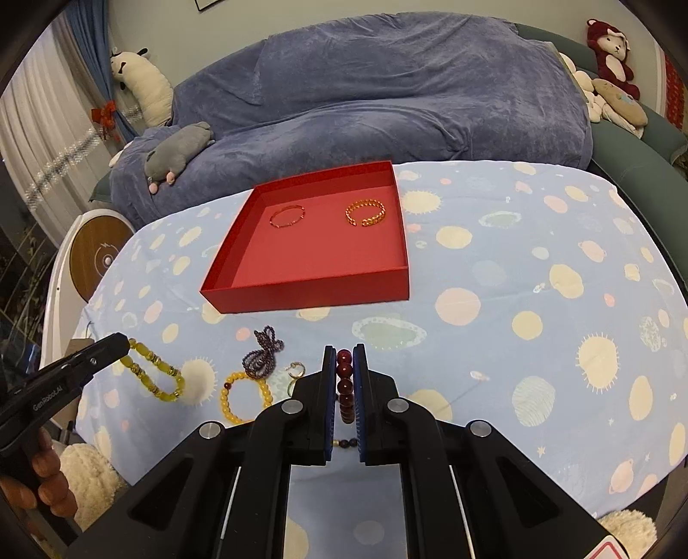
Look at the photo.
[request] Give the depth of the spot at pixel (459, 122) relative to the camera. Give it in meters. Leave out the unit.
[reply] 0.720
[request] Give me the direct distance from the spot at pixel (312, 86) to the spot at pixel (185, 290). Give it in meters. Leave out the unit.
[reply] 1.141
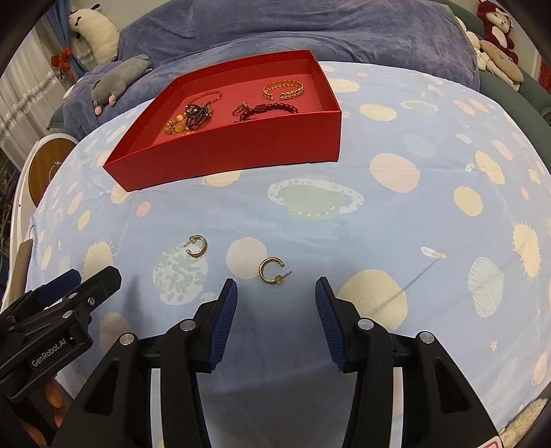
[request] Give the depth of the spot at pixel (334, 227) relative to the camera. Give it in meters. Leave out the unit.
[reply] 0.146
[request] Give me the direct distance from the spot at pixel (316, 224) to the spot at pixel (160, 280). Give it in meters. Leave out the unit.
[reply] 0.127
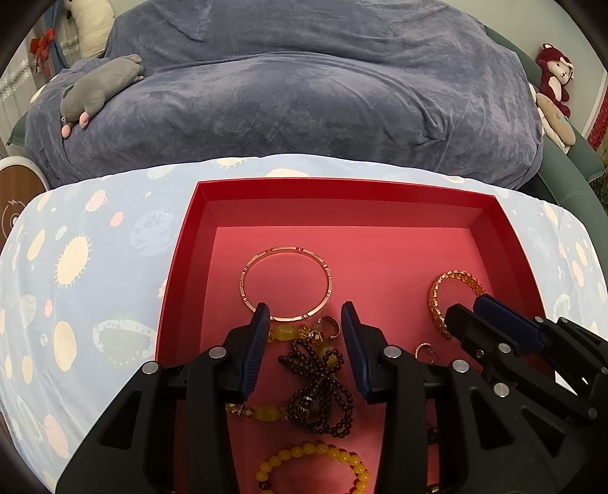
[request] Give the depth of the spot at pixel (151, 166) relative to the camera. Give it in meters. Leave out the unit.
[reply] 0.600
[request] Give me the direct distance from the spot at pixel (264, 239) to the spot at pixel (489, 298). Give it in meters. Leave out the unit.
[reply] 0.163
